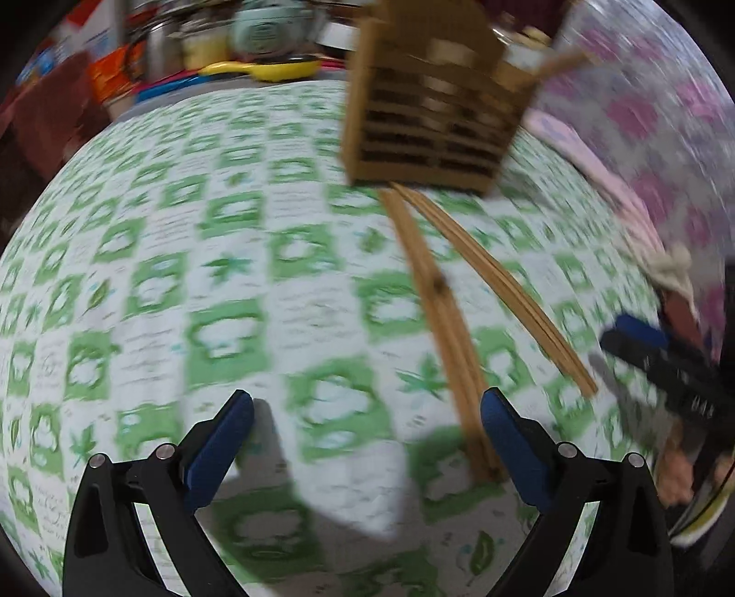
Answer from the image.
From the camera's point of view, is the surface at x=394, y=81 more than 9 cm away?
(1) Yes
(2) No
1
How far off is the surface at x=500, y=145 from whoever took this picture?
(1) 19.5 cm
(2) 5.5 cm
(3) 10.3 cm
1
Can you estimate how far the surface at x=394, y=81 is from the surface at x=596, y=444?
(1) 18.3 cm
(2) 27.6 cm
2
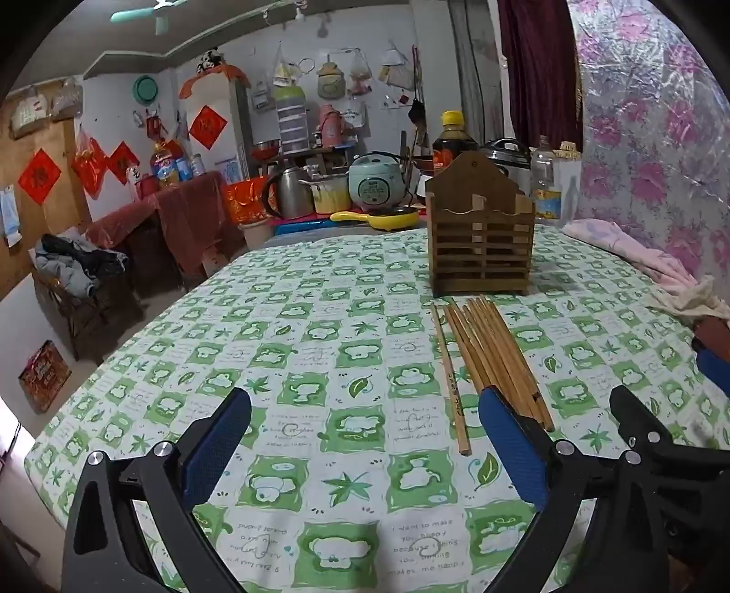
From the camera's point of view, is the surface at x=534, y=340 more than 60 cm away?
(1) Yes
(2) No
2
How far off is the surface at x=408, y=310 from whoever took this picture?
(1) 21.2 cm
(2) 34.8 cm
2
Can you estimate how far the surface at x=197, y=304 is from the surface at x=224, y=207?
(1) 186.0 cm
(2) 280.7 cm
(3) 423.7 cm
1
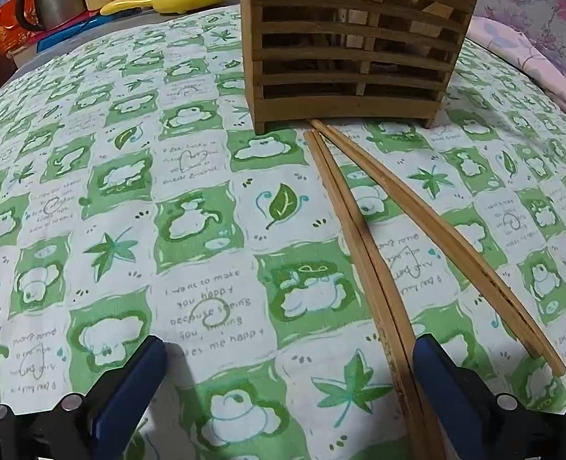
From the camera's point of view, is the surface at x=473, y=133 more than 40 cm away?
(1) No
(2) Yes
1
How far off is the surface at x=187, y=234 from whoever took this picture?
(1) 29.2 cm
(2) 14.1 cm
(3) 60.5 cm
2
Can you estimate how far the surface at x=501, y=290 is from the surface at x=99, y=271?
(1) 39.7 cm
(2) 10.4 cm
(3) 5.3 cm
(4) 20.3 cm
4
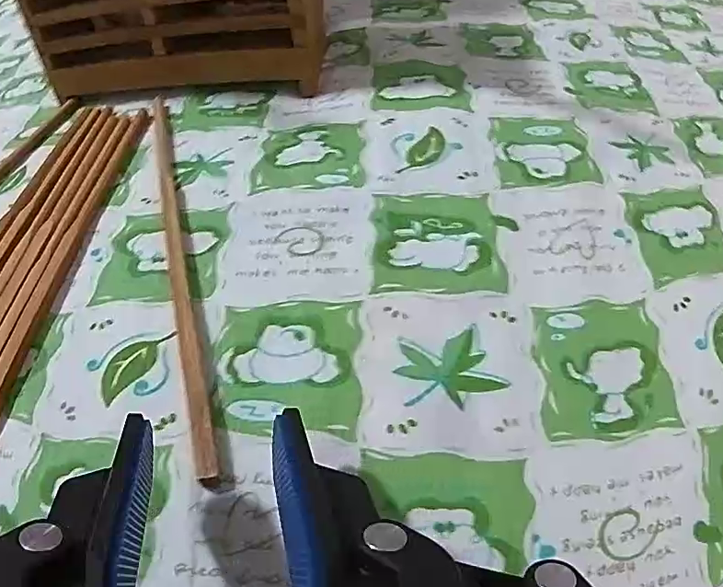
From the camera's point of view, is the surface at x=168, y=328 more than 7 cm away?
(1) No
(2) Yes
2
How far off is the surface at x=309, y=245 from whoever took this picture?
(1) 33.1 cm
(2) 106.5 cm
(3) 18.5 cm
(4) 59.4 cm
3
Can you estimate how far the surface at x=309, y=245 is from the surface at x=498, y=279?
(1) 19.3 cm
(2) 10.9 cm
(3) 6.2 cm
3
